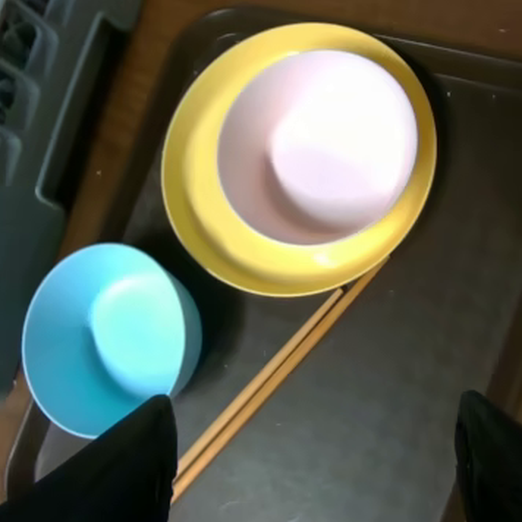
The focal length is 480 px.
Measured left/right from the fingertips, the white bowl at 318,135 sits 7 millimetres to the right.
You point straight at the brown tray at 337,459 after moving 18 millimetres to the right and 162 millimetres down.
The approach-axis offset between the TCP and the brown tray at 337,459 is 144 millimetres.
The distance from the camera to the round yellow plate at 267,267 comes out to 317 millimetres.
Looking through the camera, the white bowl at 318,135 is about 318 millimetres away.
